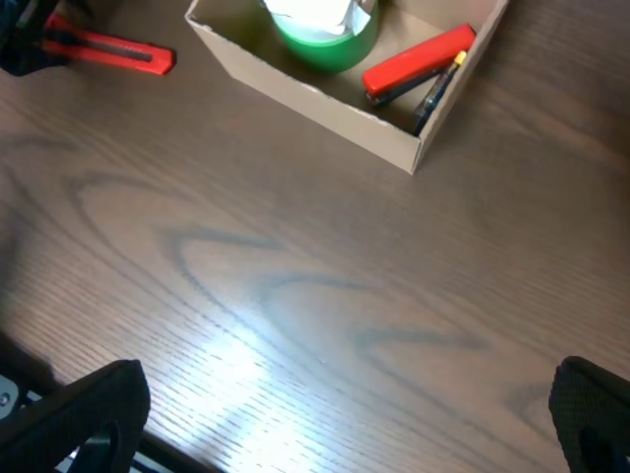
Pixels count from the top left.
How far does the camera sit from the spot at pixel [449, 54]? Estimated at 33.6 cm.
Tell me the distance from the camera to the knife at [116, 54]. It's roughly 41.5 cm from the lens.
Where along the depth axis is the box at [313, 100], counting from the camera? The box at [313, 100] sits about 31.2 cm away.
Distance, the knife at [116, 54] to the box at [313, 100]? Roughly 22.6 cm.
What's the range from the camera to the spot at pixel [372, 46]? The spot at pixel [372, 46] sits about 37.4 cm away.
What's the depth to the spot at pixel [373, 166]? That's 37.4 cm.
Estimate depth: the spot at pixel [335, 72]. Estimated at 38.3 cm.
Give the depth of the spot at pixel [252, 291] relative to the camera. Maybe 38.2 cm.
